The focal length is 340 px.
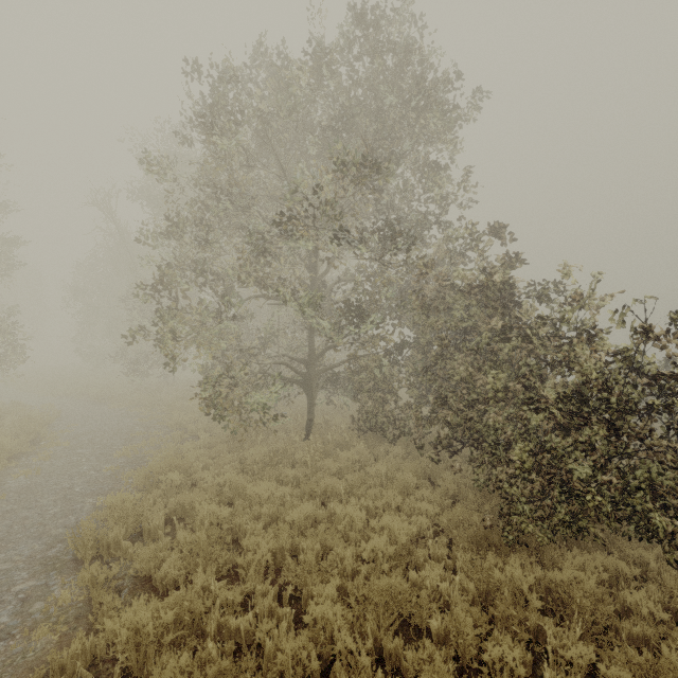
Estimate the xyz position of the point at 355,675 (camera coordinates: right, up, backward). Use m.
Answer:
(0.17, -3.42, -3.44)

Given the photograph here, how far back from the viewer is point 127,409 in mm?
16734

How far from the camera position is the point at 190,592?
13.8ft

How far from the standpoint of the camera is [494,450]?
20.8ft

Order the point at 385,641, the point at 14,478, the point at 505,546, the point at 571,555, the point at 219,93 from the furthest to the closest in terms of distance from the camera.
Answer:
the point at 14,478
the point at 219,93
the point at 505,546
the point at 571,555
the point at 385,641

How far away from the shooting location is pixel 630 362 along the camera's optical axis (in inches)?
170

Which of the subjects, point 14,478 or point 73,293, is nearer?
point 14,478

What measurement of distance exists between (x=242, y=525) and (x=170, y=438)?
291 inches

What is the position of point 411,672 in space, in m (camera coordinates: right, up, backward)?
(0.74, -3.42, -3.48)

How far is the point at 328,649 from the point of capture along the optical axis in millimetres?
3719

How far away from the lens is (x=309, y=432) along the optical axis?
11156mm

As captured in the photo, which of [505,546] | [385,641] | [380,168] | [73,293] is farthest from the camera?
[73,293]

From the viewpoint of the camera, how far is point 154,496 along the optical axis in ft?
23.7

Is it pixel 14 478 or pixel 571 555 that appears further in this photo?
pixel 14 478

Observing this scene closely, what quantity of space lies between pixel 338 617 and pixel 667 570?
15.4 ft

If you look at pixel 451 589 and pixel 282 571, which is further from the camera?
pixel 282 571

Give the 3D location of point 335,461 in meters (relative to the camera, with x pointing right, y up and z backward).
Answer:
(-0.10, -3.41, -9.46)

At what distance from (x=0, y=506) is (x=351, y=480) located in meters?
7.49

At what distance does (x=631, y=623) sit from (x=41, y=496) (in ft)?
35.3

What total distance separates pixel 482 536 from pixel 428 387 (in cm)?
556

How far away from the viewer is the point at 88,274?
84.5ft

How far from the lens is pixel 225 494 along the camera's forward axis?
7.57 meters
